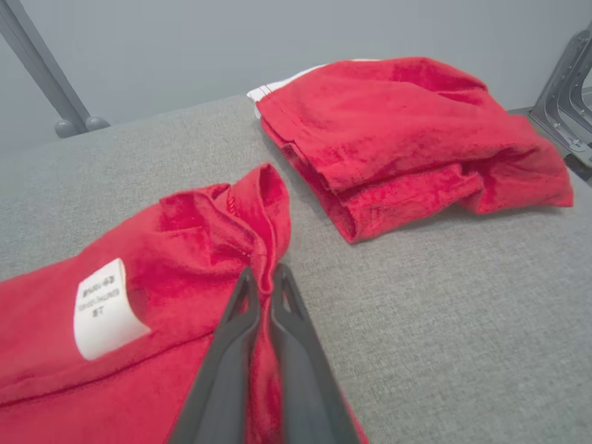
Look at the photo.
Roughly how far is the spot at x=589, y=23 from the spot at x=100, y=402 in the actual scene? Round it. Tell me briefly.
My estimate is 0.92 metres.

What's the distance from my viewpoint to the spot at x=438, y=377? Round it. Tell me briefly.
The camera is 0.13 metres from the spot at x=438, y=377.

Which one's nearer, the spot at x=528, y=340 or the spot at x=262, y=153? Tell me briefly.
The closer one is the spot at x=528, y=340.

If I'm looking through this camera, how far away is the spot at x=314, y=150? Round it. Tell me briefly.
Approximately 0.17 metres.

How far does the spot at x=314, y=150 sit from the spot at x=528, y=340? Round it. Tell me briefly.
Estimated: 0.14 metres.

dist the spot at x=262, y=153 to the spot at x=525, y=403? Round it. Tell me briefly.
Roughly 0.21 metres.

